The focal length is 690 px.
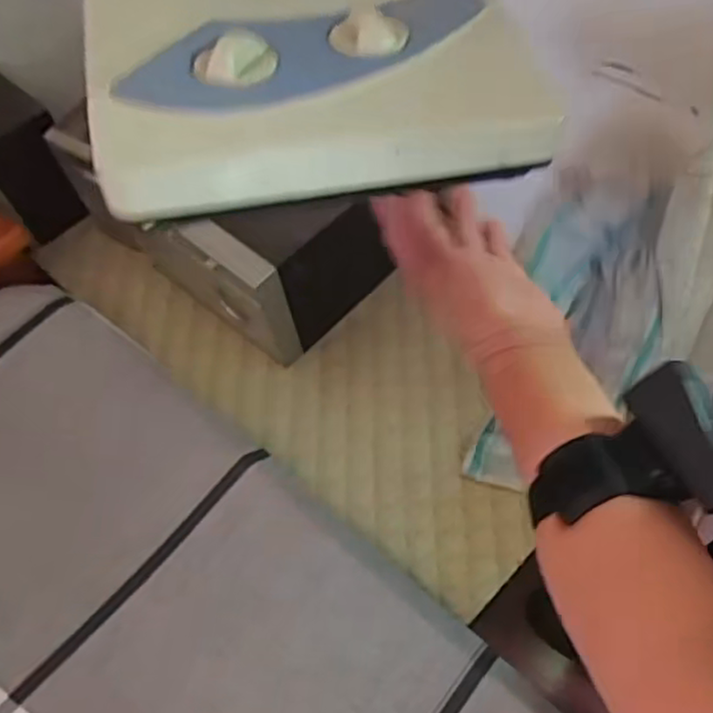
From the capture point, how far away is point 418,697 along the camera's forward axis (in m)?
0.562

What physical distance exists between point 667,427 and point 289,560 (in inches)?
16.86

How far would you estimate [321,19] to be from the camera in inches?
12.30

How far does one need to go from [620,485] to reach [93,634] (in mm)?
515

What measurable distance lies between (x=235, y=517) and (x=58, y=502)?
0.164 metres

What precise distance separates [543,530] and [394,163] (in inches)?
6.70

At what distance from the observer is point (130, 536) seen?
0.678 meters

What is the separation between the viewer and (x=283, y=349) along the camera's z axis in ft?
2.662

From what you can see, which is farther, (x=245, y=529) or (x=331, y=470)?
(x=331, y=470)

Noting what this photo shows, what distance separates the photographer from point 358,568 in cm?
64.1

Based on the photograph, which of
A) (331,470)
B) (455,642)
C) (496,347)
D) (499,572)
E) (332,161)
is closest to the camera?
(332,161)

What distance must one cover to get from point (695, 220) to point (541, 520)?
319 mm

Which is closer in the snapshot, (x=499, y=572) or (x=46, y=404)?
(x=499, y=572)

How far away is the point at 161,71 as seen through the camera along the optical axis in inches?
11.34

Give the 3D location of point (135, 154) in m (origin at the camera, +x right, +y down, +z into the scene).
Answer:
(-0.072, -0.066, 0.265)

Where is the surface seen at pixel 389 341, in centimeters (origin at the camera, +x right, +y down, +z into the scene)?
(4.5, -1.2, 82.6)

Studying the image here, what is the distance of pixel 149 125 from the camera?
0.272 metres

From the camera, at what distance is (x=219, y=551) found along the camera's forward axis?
65.0cm

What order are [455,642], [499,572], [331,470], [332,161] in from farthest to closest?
[331,470] > [499,572] > [455,642] > [332,161]

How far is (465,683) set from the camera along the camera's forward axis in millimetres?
570

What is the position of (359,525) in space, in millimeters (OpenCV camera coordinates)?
(6, 175, 696)

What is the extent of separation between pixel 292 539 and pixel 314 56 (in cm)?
46.7

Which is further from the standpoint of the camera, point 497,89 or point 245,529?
point 245,529
